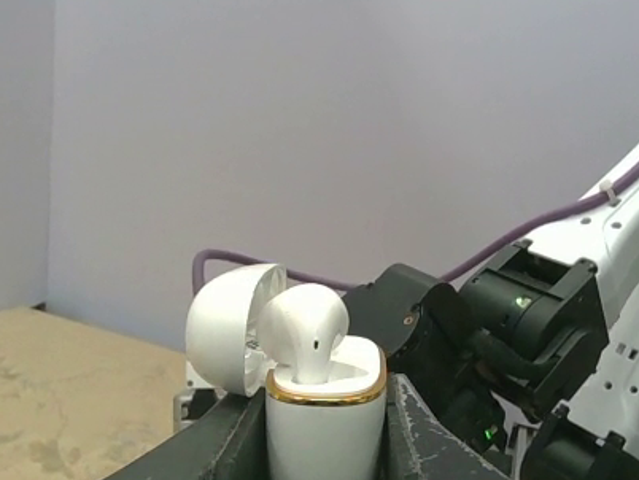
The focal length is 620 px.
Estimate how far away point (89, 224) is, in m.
0.92
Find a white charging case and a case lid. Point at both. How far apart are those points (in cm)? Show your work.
White charging case: at (321, 445), depth ≈ 10.7 cm
Case lid: at (232, 323), depth ≈ 10.7 cm
Offset across the image ≈ 2.6 cm
Depth offset = 10.7 - 10.7 = 0.0 cm
Distance = √(offset across the image² + depth offset²) = √(2.6² + 0.0²) = 2.6 cm
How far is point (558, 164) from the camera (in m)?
0.71
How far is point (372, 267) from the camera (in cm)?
80.0
